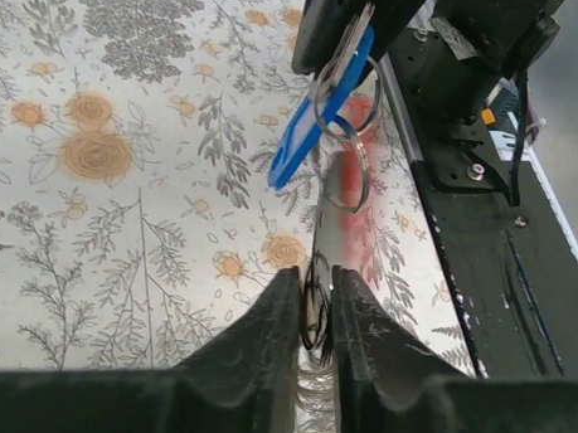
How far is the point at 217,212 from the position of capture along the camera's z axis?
14.41 inches

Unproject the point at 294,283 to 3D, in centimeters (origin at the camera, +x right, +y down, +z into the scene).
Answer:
(0.1, 1.6, 12.7)

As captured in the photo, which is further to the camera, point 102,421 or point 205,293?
point 205,293

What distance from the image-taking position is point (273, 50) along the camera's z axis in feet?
1.560

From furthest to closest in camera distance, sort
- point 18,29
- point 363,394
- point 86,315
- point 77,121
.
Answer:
1. point 18,29
2. point 77,121
3. point 86,315
4. point 363,394

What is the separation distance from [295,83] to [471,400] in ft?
1.458

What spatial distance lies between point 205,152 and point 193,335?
13.8cm

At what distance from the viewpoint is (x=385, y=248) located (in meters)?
0.381

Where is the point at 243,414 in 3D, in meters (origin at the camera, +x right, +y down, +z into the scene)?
(-0.004, 0.017, 0.046)

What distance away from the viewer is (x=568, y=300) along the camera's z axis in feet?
1.275

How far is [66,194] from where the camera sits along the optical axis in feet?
1.139

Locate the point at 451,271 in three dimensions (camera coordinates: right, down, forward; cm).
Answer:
(11.7, 3.9, 38.3)

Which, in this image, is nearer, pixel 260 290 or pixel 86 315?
pixel 86 315

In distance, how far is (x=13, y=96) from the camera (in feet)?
1.252

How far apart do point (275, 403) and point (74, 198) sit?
0.310 meters

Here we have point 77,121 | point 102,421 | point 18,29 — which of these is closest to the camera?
point 102,421

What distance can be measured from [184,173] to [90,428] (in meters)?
0.353

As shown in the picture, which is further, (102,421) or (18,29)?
(18,29)

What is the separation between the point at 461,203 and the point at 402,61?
0.157 m

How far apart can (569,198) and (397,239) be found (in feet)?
0.606

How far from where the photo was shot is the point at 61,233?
0.332 metres

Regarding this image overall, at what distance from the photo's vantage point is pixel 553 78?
22.22 inches

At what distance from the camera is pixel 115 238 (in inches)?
13.30
